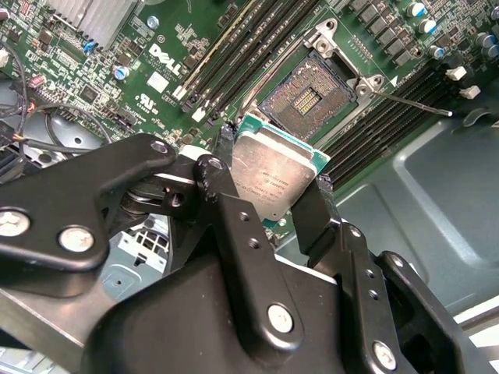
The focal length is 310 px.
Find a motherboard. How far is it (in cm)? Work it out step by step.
Location: (172, 70)
Opposite edges: (30, 93), (478, 93)
Apparent size = 478 - 30 = 448 px
Physical size ≈ 33.6 cm
Depth = focal length · physical size / apparent size = 310 · 33.6 / 448 = 23.2 cm
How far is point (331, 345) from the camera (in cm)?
7.1
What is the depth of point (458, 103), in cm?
23.7
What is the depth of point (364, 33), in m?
0.21
